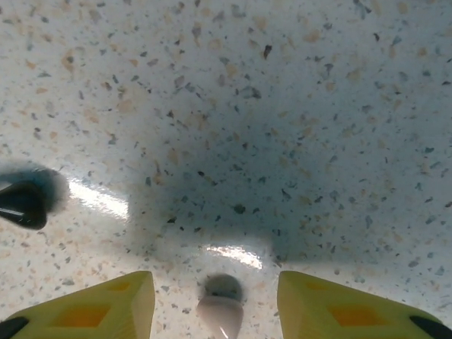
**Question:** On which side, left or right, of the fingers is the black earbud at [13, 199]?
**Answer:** Left, as far as I can tell.

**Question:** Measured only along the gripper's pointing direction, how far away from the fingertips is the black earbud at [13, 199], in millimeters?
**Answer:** The black earbud at [13, 199] is 11 millimeters ahead.

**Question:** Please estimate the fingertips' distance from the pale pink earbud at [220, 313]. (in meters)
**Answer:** Close to 0.016 meters.

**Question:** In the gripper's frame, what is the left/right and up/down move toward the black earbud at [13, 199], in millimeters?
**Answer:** You'd move 64 millimeters left and 24 millimeters up.

